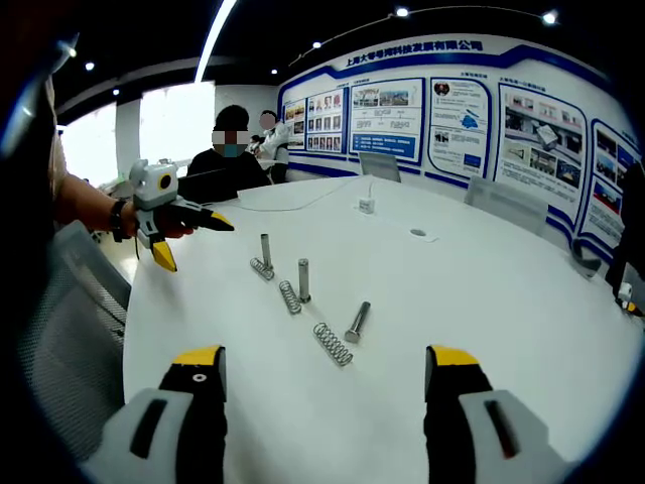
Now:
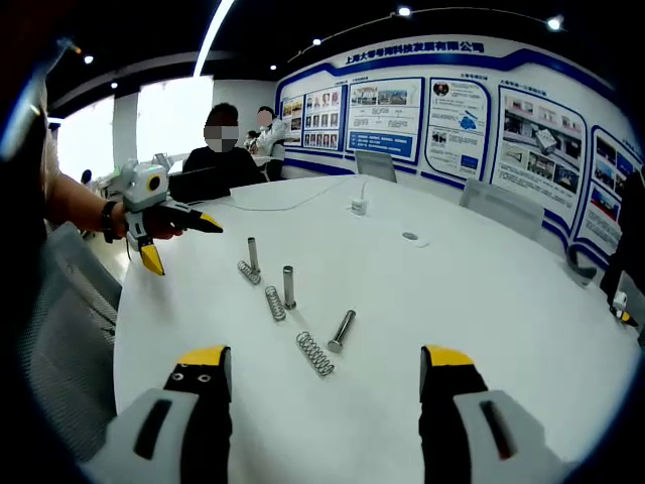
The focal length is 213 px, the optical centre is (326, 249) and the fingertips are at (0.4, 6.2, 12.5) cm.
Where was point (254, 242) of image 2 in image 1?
[267, 238]
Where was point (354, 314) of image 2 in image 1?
[369, 305]
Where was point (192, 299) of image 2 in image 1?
[205, 295]
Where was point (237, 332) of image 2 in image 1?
[250, 326]
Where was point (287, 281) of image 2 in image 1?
[302, 275]
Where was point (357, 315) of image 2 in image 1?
[372, 307]
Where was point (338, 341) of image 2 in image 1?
[355, 331]
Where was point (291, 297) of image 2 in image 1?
[306, 291]
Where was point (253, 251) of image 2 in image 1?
[266, 247]
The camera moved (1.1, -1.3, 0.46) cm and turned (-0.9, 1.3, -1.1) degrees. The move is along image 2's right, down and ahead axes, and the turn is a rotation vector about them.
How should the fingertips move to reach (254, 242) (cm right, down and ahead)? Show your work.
In image 1: (267, 238)
Lens distortion: small
Corrected for the turn = (267, 238) rotated by (0.9, -1.3, 1.1) degrees = (262, 233)
Parallax in y = 233 - 242 = -9 px, too small to triangulate
Estimated depth: about 29.2 cm
Right of the camera: about -10.3 cm
Down from the camera: about -1.0 cm
From the fingertips = (right, down, depth) - fingertips = (-10.3, -1.0, 29.2) - (0.4, 6.2, 12.5) = (-10.7, -7.2, 16.7) cm
Would closing now pinch that exact spot? no
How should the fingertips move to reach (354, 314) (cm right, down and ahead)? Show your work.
In image 1: (369, 305)
Lens distortion: small
Corrected for the turn = (369, 305) rotated by (0.9, -1.3, 1.1) degrees = (363, 302)
Parallax in y = 302 - 314 = -12 px
Pixels from centre = 302 - 249 = 53 px
Depth = (focal length * move down - pixels from centre * move ahead) / parallax = (213 * (-1.3) - 53 * 0.46) / (-12) = (-276.9 - 24.38) / (-12) = -301.28 / (-12) = 25.1 cm
Right of the camera: about 3.4 cm
Down from the camera: about 7.9 cm
From the fingertips = (right, down, depth) - fingertips = (3.4, 7.9, 25.1) - (0.4, 6.2, 12.5) = (3.0, 1.7, 12.6) cm
Would closing now pinch that exact spot? no
